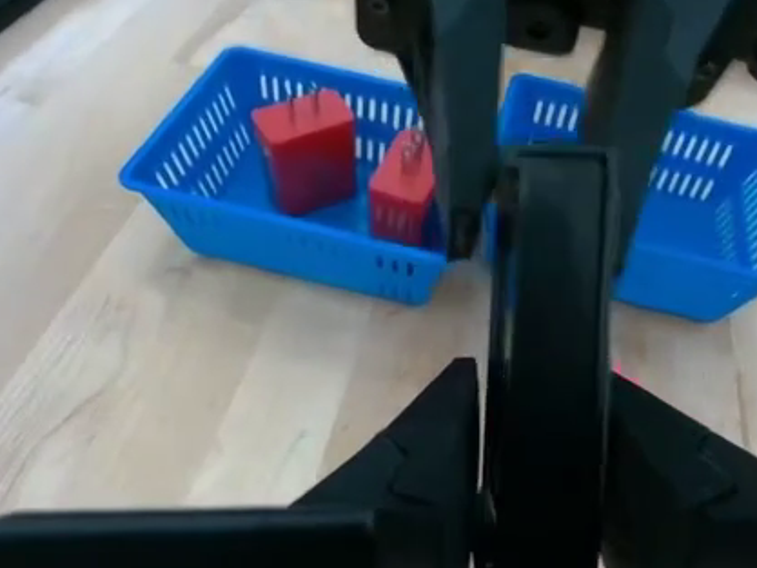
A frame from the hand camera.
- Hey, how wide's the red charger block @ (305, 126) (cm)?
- 4.4 centimetres
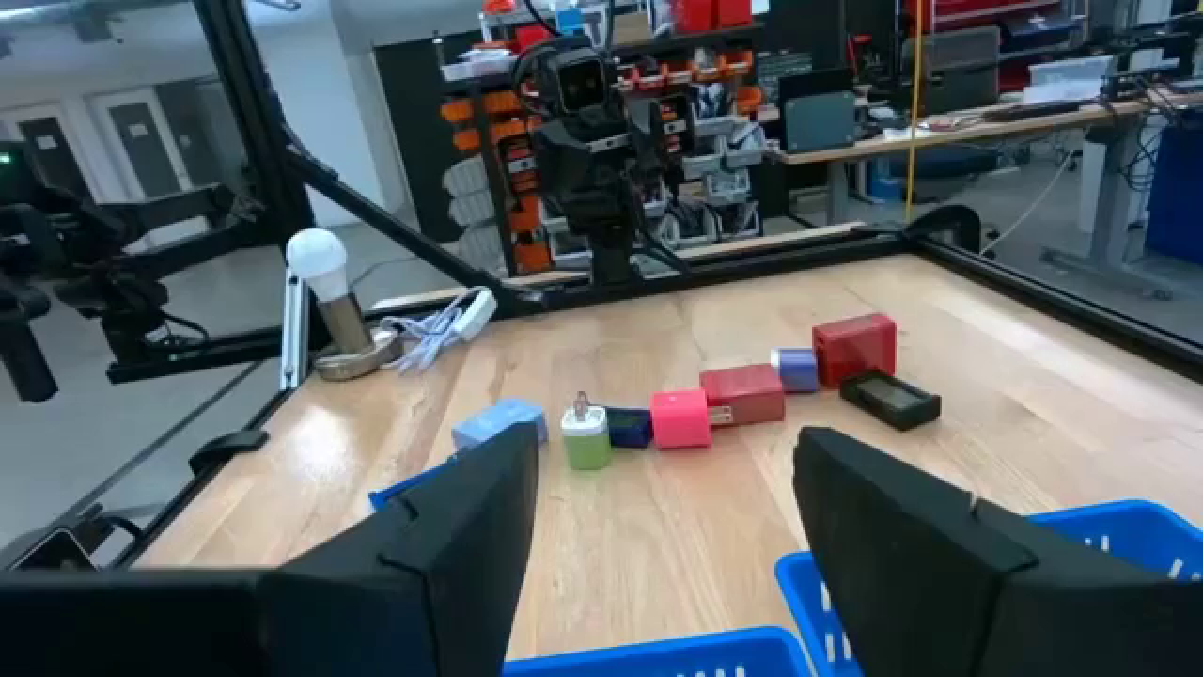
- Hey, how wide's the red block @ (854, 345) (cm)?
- 5.8 centimetres
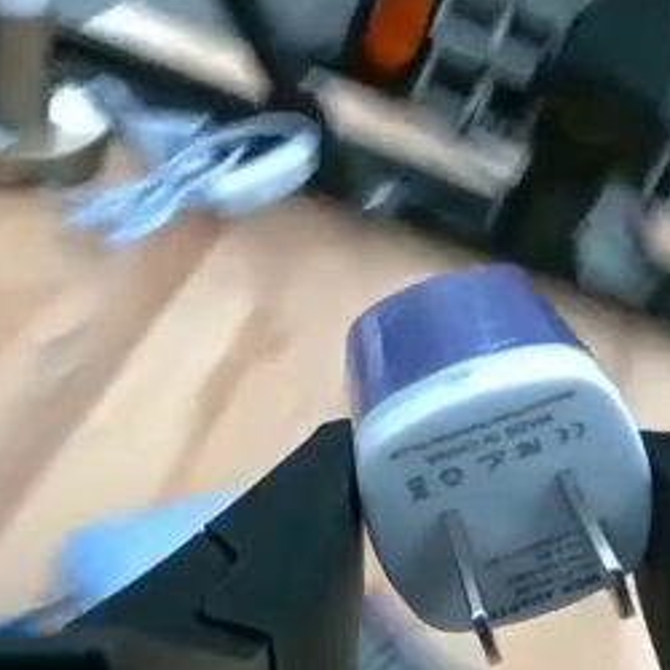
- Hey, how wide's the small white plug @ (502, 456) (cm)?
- 2.7 centimetres
